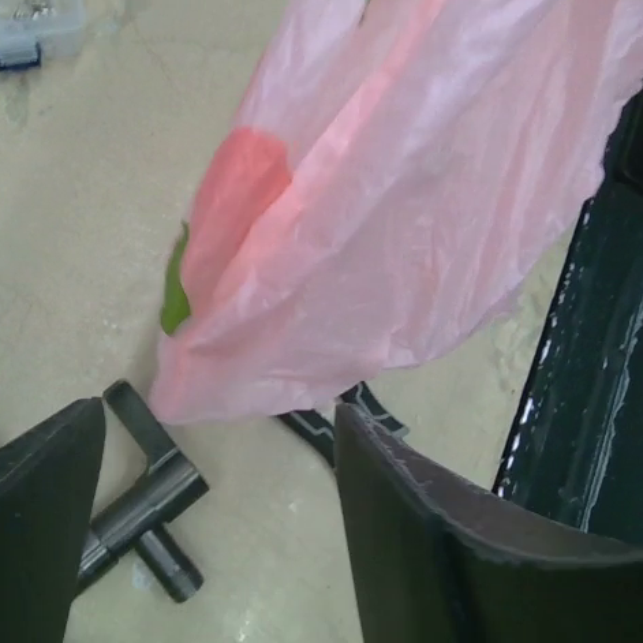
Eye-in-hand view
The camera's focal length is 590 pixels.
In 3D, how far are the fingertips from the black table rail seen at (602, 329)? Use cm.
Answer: About 37.3 cm
